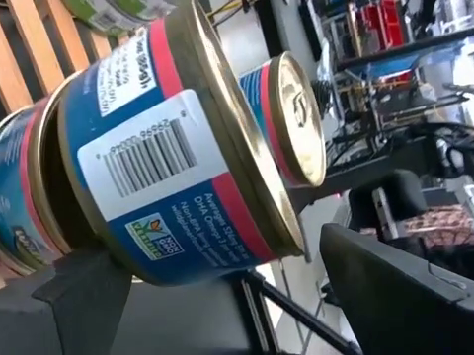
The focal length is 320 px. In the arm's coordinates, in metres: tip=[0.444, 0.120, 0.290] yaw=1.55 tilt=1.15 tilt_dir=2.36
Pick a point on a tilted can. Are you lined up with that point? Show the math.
Tilted can: at (169, 177)
Spot straight below the gripper: (33, 262)
Offset right in the picture ≈ -0.044 m, after correcting for the viewing angle (in raw pixels, the point is right of the landing spot)
Offset up in the picture ≈ 0.004 m
Picture right, in the arm's axes = (cos(yaw), sin(yaw)) = (cos(1.55), sin(1.55)) = (0.021, 1.000)
Picture up, in the arm's axes = (-sin(yaw), cos(yaw)) = (-1.000, 0.021)
Move = offset right × picture right + offset up × picture up = -0.044 × (0.021, 1.000) + 0.004 × (-1.000, 0.021) = (-0.005, -0.044) m
Target = tip + move = (0.444, 0.120) + (-0.005, -0.044) = (0.439, 0.076) m
Length of the move = √((-0.005)² + (-0.044)²) = 0.044 m
Lined up (within 0.02 m)? 0.044 ≥ 0.02, so no
